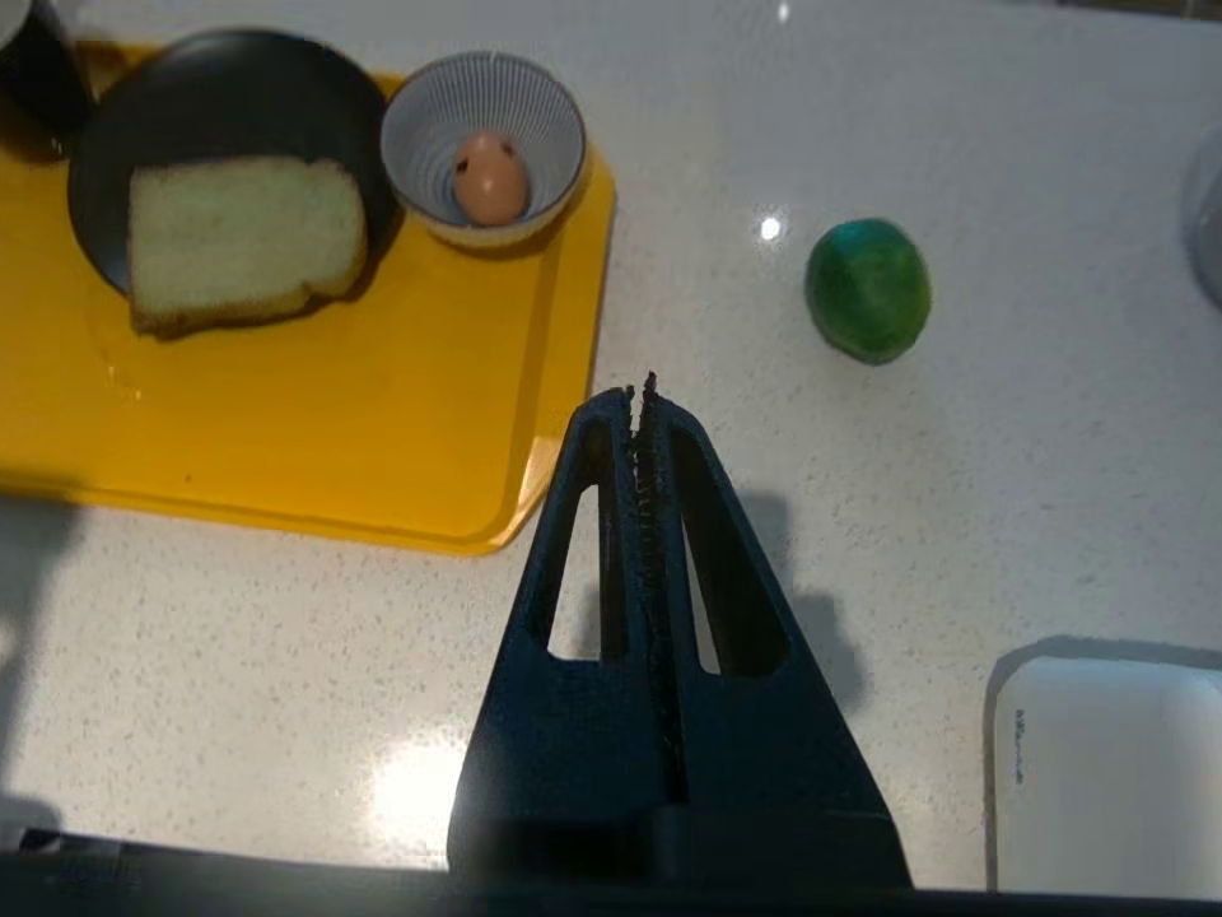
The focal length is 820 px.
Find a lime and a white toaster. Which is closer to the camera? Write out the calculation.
Lime: pixel (867, 289), depth ≈ 44.3 cm
White toaster: pixel (1172, 778), depth ≈ 30.4 cm
Comparison: 30.4 < 44.3
Answer: white toaster
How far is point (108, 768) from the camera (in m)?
0.43
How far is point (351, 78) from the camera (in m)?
0.50
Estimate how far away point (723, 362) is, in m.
0.49
